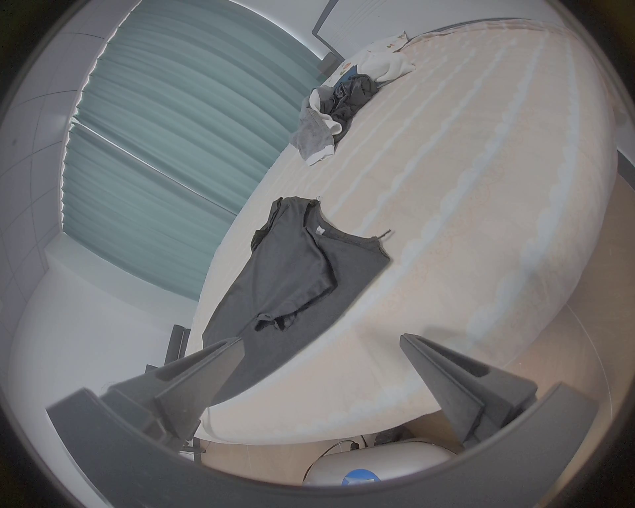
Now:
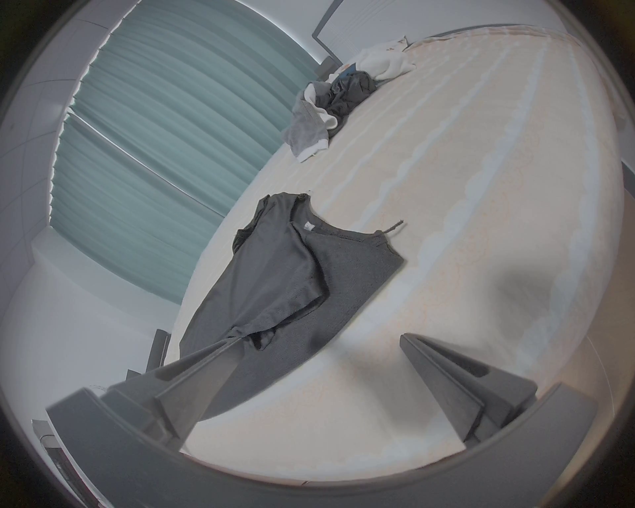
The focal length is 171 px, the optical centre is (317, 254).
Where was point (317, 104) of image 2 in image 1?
[321, 110]
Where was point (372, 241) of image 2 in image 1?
[368, 245]
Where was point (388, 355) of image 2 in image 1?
[377, 328]
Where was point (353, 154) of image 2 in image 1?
[356, 163]
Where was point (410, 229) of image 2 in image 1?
[397, 235]
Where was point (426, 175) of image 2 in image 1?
[413, 190]
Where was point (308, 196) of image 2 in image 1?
[318, 202]
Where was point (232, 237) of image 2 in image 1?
[250, 237]
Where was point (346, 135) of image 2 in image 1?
[350, 141]
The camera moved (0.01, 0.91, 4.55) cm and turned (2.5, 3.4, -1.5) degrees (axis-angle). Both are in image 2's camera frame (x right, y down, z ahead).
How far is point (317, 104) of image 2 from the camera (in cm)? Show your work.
Match in image 1: (321, 110)
Lens distortion: too large to triangulate
Estimated depth: about 34.9 cm
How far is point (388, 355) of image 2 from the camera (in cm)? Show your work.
Match in image 1: (377, 328)
Lens distortion: too large to triangulate
Estimated depth: about 8.4 cm
